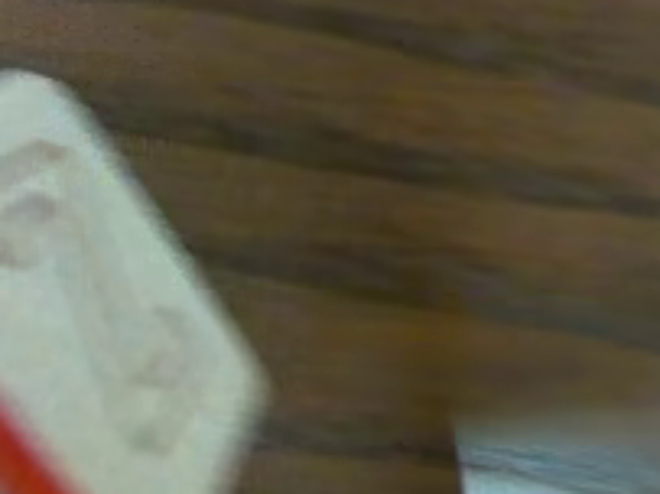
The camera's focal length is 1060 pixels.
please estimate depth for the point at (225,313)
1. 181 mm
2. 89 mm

2.

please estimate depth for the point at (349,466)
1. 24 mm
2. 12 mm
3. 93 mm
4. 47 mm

3.

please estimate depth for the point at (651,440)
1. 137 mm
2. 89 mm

2.

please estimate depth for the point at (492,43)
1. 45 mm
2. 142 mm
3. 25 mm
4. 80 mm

4.

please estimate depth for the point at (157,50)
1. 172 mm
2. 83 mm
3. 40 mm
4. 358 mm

2.

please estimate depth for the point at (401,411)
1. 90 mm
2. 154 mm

1.

